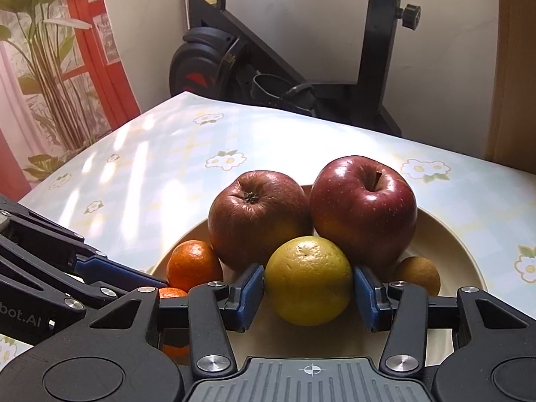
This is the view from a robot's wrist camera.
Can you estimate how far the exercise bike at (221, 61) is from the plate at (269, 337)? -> approximately 840 millimetres
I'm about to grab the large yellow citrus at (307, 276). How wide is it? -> approximately 41 millimetres
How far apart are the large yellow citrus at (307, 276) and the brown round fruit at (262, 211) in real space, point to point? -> approximately 53 millimetres
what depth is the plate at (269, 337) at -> approximately 167 millimetres
